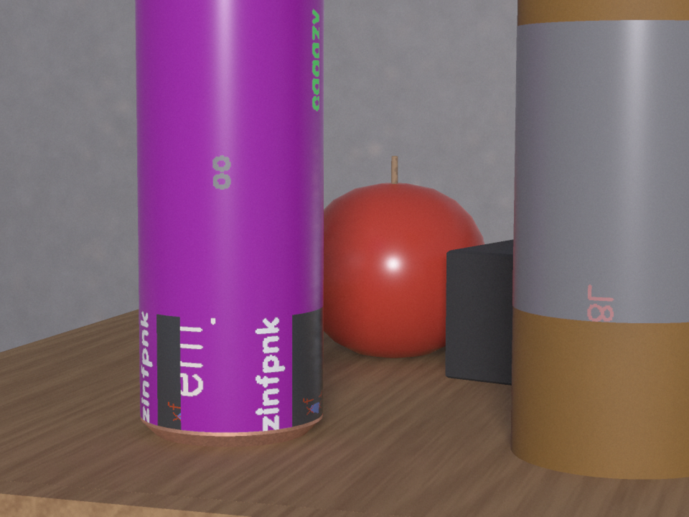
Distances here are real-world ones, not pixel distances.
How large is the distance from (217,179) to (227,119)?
16mm

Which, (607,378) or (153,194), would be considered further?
(153,194)

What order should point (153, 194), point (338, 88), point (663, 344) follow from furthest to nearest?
point (338, 88)
point (153, 194)
point (663, 344)

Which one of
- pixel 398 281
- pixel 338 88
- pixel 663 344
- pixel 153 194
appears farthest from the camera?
pixel 338 88

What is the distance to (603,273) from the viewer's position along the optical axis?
364mm

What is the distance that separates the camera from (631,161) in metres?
0.36

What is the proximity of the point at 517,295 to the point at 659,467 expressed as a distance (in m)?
0.06

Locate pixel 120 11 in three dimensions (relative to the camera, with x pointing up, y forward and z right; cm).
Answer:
(62.4, 367.6, -56.8)

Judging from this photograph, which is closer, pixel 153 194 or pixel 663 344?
pixel 663 344

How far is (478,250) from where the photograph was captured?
0.50 metres

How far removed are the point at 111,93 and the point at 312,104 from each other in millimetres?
3378

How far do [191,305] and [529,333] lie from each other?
9.1cm

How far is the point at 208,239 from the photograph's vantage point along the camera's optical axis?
0.39m

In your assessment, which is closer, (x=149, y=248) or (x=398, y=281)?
(x=149, y=248)

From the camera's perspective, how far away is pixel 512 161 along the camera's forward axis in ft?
11.14

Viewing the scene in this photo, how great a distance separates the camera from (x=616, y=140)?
1.181 feet

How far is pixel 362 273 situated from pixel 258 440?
0.401 ft

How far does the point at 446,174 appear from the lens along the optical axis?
11.319 ft

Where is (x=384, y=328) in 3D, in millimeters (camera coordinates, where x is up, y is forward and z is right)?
(-25, 515, 14)

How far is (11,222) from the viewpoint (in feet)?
12.59

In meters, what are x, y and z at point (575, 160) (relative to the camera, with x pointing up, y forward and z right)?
(0.025, 0.365, 0.058)

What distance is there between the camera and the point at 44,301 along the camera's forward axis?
12.560 feet

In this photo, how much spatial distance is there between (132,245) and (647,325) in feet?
11.23
